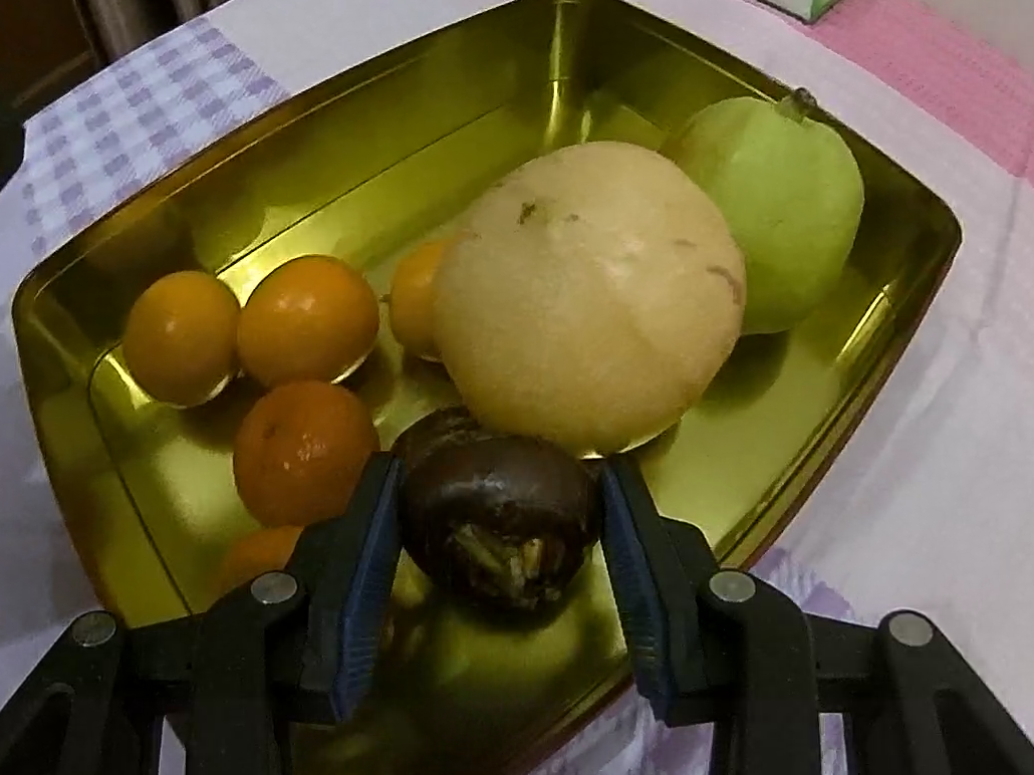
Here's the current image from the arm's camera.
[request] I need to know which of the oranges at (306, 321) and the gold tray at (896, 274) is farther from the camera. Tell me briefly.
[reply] The gold tray is farther.
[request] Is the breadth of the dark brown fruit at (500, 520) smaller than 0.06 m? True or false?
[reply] True
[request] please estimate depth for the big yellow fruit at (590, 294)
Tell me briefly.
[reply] Approximately 0.103 m.
